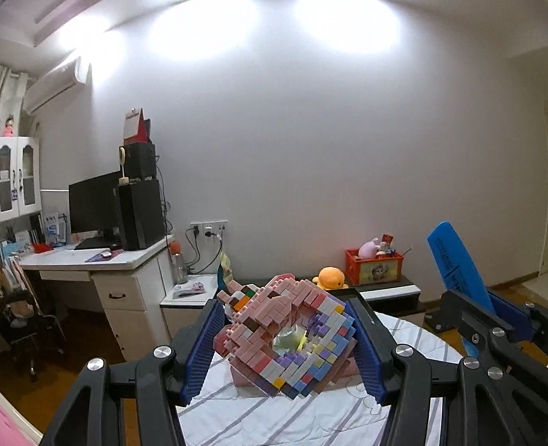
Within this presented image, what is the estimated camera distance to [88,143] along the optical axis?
1377 mm

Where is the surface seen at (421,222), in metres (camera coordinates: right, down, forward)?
(1.020, -0.022, 1.481)

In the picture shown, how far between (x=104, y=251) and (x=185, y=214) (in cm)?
56.2

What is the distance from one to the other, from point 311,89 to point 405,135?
680 mm

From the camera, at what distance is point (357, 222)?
1.478 meters

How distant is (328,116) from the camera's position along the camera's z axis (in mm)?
1368

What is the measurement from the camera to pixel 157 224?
1.324 meters

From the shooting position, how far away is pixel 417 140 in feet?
4.553

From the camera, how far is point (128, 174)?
113.2 centimetres

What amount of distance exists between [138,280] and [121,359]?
75.7 cm

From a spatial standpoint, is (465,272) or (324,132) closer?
(465,272)

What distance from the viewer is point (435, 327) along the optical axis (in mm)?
1313

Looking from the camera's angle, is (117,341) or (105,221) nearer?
(117,341)

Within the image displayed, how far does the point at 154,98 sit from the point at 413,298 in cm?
202.5

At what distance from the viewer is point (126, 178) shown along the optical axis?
1111 millimetres

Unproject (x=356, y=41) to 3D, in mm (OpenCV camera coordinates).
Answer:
(550, -1261, 1266)

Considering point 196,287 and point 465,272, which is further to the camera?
point 196,287
